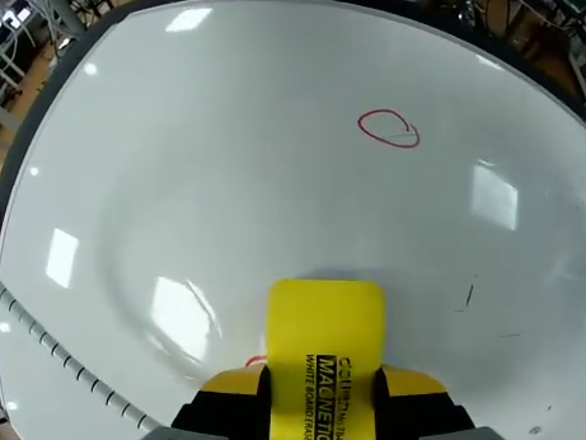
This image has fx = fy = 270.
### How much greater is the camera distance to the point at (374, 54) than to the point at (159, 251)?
about 3.1 centimetres

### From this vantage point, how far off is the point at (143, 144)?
about 16.7 centimetres

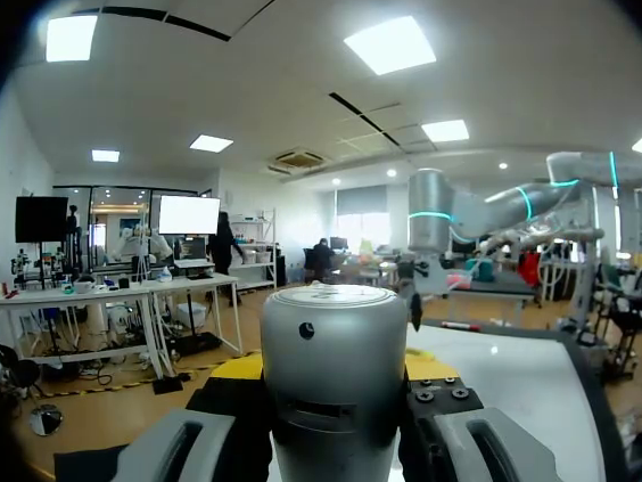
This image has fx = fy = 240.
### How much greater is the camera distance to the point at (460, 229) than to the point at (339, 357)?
about 43.1 centimetres

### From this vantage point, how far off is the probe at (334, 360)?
about 6.7 centimetres

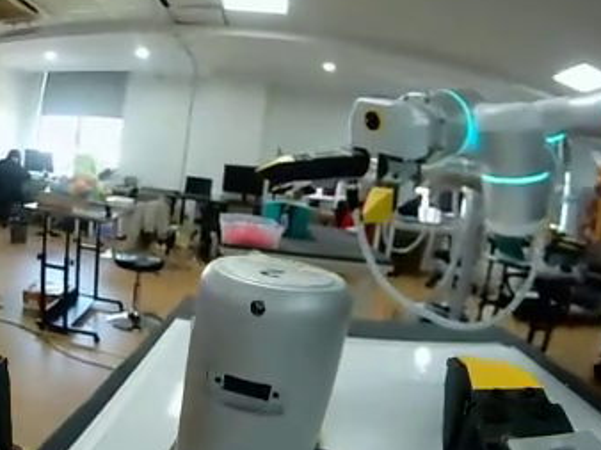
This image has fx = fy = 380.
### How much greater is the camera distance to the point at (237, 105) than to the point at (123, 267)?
about 242.9 centimetres

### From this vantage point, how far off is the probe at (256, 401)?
about 9.8 centimetres

